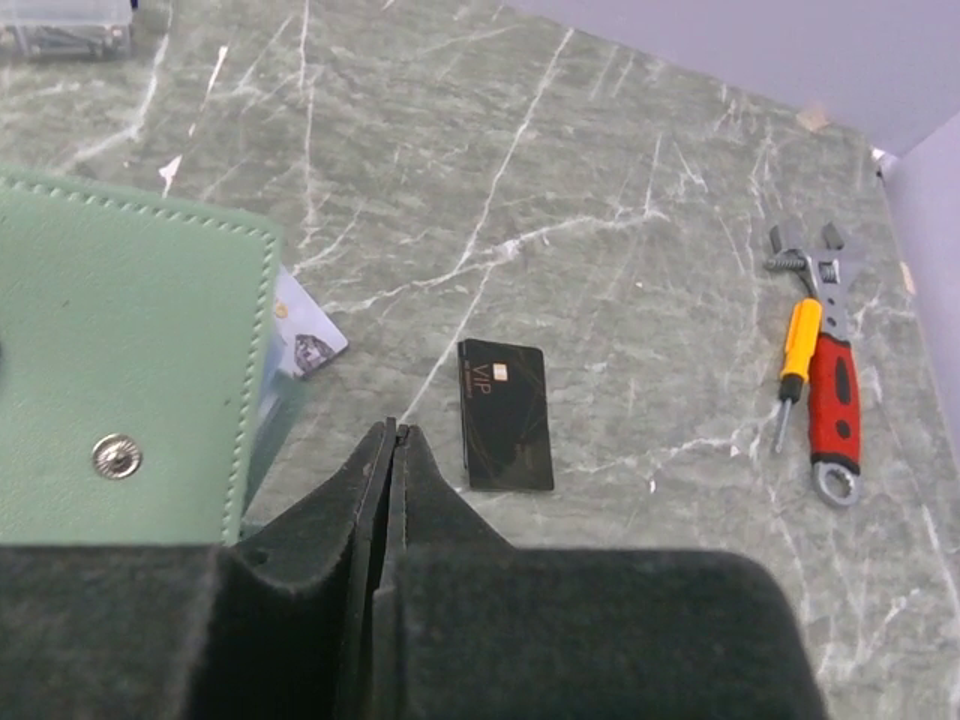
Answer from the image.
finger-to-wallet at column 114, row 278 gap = 7 centimetres
